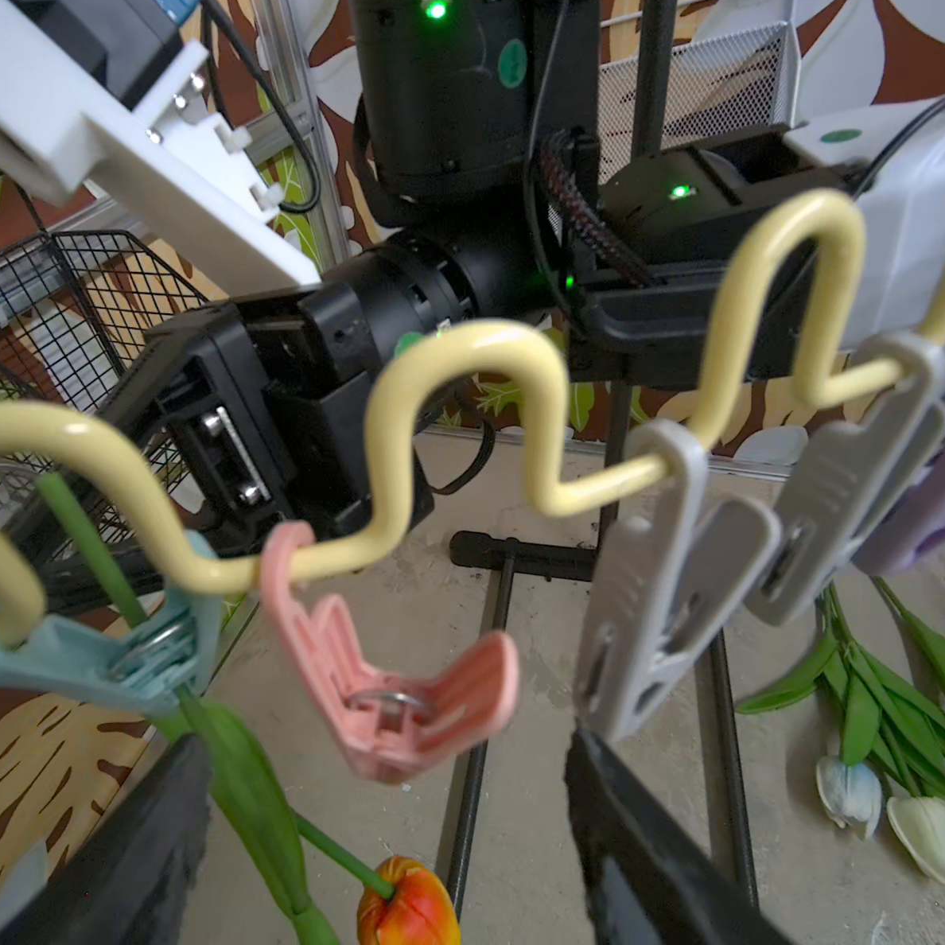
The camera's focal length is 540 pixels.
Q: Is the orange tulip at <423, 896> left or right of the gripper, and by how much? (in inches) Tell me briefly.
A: Should be 0.4 inches to the right.
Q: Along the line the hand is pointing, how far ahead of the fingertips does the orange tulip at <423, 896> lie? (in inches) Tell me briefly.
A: Roughly 1.6 inches ahead of the tips.
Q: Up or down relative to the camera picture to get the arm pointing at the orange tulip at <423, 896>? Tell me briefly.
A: Down, in its own frame.
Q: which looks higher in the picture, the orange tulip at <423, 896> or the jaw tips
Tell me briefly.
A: In the picture, the jaw tips appear higher than the orange tulip at <423, 896>.
